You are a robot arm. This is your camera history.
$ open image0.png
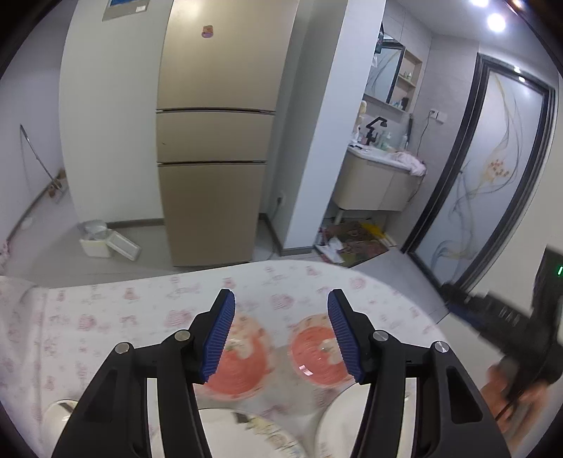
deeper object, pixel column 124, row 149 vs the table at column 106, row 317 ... pixel column 124, row 149
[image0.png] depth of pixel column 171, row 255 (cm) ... 115
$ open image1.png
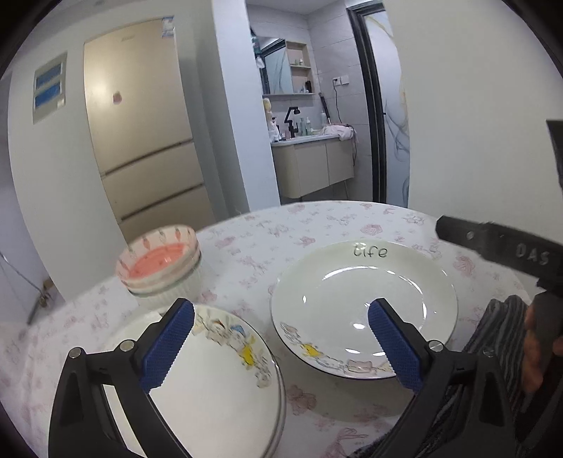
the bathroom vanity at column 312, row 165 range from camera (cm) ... 153
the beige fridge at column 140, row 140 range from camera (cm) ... 80
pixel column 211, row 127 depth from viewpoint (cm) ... 138
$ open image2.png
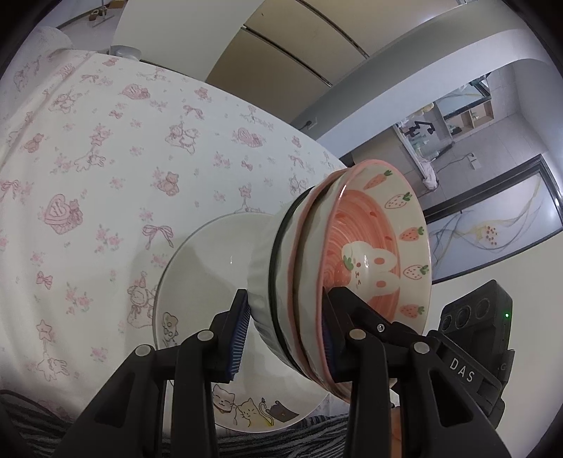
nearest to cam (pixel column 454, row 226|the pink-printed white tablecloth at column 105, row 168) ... pink-printed white tablecloth at column 105, row 168
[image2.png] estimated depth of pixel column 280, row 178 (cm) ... 33
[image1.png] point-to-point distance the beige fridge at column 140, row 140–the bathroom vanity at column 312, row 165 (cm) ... 117
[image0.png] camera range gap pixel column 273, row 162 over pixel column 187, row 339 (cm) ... 146
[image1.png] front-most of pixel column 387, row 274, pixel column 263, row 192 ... pixel column 387, row 274
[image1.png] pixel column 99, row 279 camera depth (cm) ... 123
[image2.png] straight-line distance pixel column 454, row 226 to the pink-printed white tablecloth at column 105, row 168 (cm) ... 219
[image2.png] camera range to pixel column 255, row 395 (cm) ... 16
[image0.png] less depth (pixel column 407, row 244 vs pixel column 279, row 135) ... pixel column 279, row 135
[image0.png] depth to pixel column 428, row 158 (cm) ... 146
